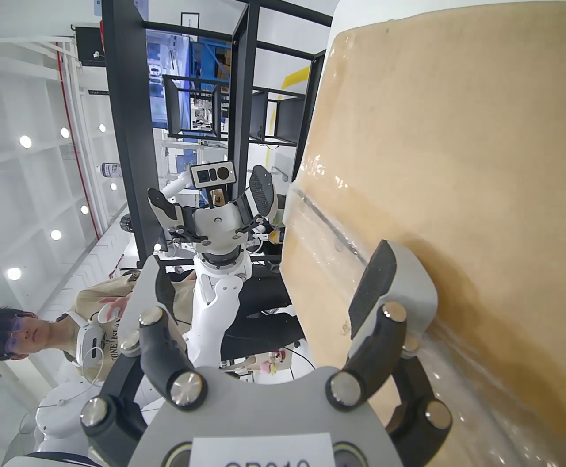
the point at (143, 81) depth = 644 millimetres
the point at (466, 346) distance to camera = 81 millimetres
depth to the point at (390, 327) = 68 millimetres
range to the point at (413, 165) = 99 millimetres
the point at (454, 328) distance from viewpoint = 85 millimetres
Euclidean the point at (454, 328)–the point at (413, 165) = 73 millimetres
estimated depth of the point at (485, 142) = 70 millimetres
viewer distance to the point at (446, 285) = 88 millimetres
